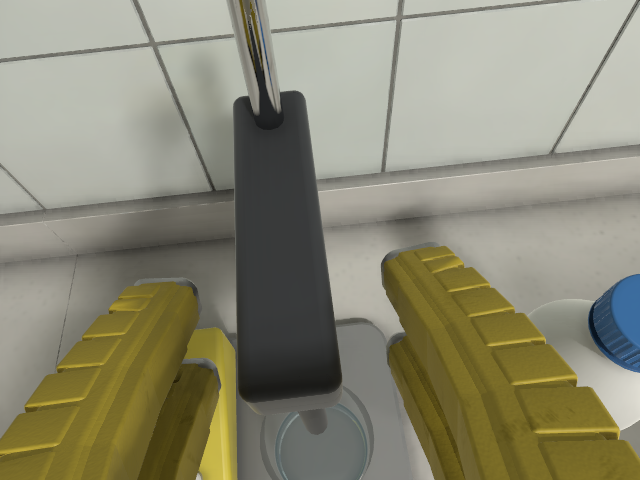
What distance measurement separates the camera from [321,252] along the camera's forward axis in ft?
0.423

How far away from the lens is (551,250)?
0.429 meters

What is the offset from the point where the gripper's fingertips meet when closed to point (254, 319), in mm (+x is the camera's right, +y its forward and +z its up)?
(-10, -25, 8)

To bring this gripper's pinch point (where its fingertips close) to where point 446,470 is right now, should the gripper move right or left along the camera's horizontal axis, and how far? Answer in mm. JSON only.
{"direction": "right", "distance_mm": 35}

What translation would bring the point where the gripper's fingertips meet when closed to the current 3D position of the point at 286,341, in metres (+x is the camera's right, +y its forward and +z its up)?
(-0.001, -0.029, 0.003)

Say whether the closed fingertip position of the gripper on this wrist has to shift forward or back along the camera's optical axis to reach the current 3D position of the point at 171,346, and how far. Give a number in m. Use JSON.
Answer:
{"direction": "back", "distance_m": 0.029}

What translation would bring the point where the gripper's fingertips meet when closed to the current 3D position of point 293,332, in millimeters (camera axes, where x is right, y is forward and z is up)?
(0, -27, 5)

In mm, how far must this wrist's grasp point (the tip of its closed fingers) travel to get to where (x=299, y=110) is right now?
73

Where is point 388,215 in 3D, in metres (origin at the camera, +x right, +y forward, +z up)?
(0.066, 0.447, 0.024)

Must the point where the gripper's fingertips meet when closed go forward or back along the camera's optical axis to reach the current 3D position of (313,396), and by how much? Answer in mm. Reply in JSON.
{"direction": "back", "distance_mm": 31}

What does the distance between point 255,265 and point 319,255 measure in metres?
0.018

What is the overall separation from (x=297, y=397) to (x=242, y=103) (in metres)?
0.099

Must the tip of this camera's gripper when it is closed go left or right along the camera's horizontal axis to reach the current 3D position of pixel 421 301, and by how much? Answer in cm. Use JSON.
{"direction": "right", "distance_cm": 3.2}

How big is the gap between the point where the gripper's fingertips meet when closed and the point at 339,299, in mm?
274

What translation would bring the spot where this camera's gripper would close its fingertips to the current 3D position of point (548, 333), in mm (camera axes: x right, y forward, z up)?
(124, 92, -19)

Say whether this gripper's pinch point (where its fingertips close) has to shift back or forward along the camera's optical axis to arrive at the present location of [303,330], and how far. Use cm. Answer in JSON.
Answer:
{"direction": "back", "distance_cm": 2.7}

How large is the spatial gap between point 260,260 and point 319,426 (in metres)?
0.120

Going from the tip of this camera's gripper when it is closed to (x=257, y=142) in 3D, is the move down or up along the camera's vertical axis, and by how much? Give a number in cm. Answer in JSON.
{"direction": "up", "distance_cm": 6.0}

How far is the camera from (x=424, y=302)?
0.366 ft

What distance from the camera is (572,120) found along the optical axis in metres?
0.373
